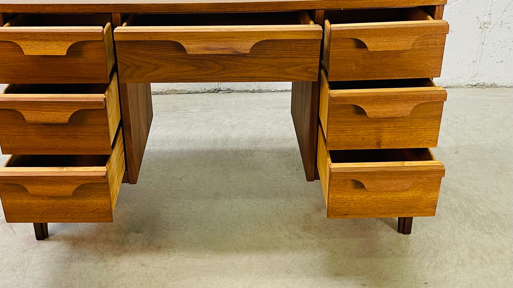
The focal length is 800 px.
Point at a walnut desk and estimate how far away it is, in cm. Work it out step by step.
Position in the image: (218, 36)
Edges: (1, 79), (438, 68)
Apparent span = sqrt((438 - 1)^2 + (79 - 68)^2) = 437 px
Real span ≈ 115.8 cm
Depth = focal length * real span / apparent span = 800 * 115.8 / 437 = 212.0 cm
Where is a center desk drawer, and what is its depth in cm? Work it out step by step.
Position in the image: (219, 46)
Edges: (116, 48), (318, 46)
Apparent span = sqrt((318 - 116)^2 + (48 - 46)^2) = 202 px
Real span ≈ 53.1 cm
Depth = focal length * real span / apparent span = 800 * 53.1 / 202 = 210.3 cm
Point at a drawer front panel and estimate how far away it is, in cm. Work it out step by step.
Position in the image: (217, 64)
Edges: (117, 62), (316, 62)
Apparent span = 316 - 117 = 199 px
Real span ≈ 52.3 cm
Depth = focal length * real span / apparent span = 800 * 52.3 / 199 = 210.3 cm
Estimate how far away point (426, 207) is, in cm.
211.3
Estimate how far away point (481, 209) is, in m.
2.427
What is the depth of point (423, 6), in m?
2.186
